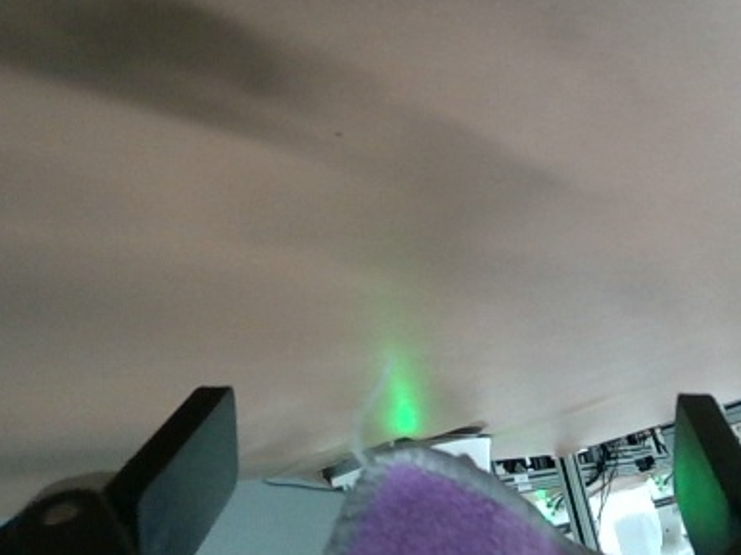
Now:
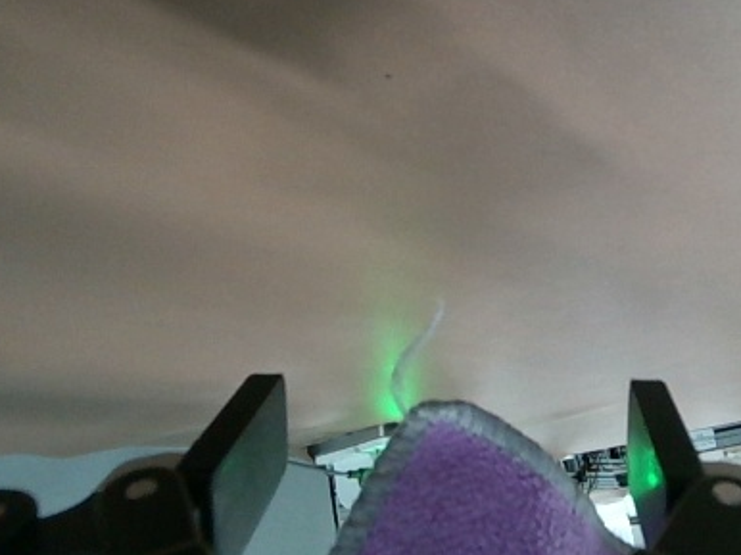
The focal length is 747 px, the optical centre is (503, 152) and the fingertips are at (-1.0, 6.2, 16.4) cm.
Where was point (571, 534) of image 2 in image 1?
[526, 549]
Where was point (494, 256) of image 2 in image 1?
[471, 276]
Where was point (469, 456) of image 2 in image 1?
[426, 492]
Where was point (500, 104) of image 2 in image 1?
[448, 145]
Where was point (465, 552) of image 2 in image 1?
out of view
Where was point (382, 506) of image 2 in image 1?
[352, 545]
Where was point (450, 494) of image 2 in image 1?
[411, 527]
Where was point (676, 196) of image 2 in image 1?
[637, 204]
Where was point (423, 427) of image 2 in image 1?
[381, 471]
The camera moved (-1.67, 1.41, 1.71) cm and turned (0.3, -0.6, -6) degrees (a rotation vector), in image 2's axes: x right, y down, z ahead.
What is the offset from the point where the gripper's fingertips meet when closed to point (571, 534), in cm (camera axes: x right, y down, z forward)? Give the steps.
Same point in image 1: (526, 549)
Lens distortion: small
Corrected for the turn = (526, 549) rotated by (-0.3, 0.6, 6) degrees = (492, 555)
Parallax in x = 492 - 571 = -79 px
Pixels from centre = 492 - 503 = -11 px
Depth = (focal length * move right - pixels from centre * move ahead) / parallax = (747 * (-1.67) - (-11) * 1.71) / (-79) = (-1247.49 - (-18.81)) / (-79) = -1228.68 / (-79) = 15.6 cm
Right of the camera = (x - centre x) * depth / focal length = (571 - 503) * 15.6 / 747 = 1.4 cm
Down from the camera = (y - centre y) * depth / focal length = (534 - 152) * 15.6 / 747 = 8.0 cm
Offset = (right, down, depth) - fingertips = (1.4, 8.0, 15.6) - (-1.0, 6.2, 16.4) = (2.4, 1.8, -0.8) cm
Would closing now pinch that exact spot? no
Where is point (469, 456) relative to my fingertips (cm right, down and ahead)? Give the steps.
Same point in image 1: (426, 492)
Lens distortion: small
Corrected for the turn = (426, 492) rotated by (-0.3, 0.6, 6) degrees = (398, 487)
Parallax in x = 398 - 469 = -71 px
Pixels from centre = 398 - 503 = -105 px
Depth = (focal length * move right - pixels from centre * move ahead) / parallax = (747 * (-1.67) - (-105) * 1.71) / (-71) = (-1247.49 - (-179.55)) / (-71) = -1067.94 / (-71) = 15.0 cm
Right of the camera = (x - centre x) * depth / focal length = (469 - 503) * 15.0 / 747 = -0.7 cm
Down from the camera = (y - centre y) * depth / focal length = (456 - 152) * 15.0 / 747 = 6.1 cm
Offset = (right, down, depth) - fingertips = (-0.7, 6.1, 15.0) - (-1.0, 6.2, 16.4) = (0.3, -0.1, -1.4) cm
Would closing now pinch that exact spot? yes
